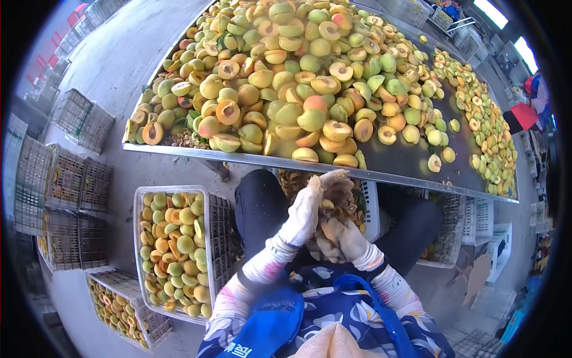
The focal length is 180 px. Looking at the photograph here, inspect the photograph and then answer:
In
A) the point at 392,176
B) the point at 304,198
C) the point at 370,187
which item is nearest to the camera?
the point at 304,198

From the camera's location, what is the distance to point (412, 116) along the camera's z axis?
18.14 inches

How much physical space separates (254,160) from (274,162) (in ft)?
0.15

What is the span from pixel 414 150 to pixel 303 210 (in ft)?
1.56

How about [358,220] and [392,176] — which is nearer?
[392,176]

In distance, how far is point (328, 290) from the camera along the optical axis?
1.040ft

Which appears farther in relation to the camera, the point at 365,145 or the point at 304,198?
the point at 365,145

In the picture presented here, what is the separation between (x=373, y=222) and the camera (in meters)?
0.57

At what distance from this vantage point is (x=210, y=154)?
0.41 meters

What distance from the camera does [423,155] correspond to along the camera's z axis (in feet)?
1.56

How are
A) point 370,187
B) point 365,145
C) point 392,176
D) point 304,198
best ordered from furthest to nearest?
point 370,187 > point 365,145 > point 392,176 > point 304,198

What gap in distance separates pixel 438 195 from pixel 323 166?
0.92 metres

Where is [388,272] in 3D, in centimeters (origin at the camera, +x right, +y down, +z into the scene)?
(21.8, 19.3, 28.9)

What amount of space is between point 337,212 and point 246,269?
394mm

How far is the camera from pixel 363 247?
0.29 meters

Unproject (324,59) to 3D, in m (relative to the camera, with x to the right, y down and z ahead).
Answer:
(0.126, -0.346, 0.447)

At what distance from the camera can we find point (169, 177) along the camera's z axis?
87.2 centimetres

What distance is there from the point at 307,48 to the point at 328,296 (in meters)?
0.62

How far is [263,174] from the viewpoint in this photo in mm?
449

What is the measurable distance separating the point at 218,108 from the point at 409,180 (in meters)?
0.52

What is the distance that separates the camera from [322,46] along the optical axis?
15.82 inches

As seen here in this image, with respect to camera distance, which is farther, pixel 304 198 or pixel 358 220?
pixel 358 220

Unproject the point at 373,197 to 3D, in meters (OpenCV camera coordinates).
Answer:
(0.317, 0.068, 0.577)
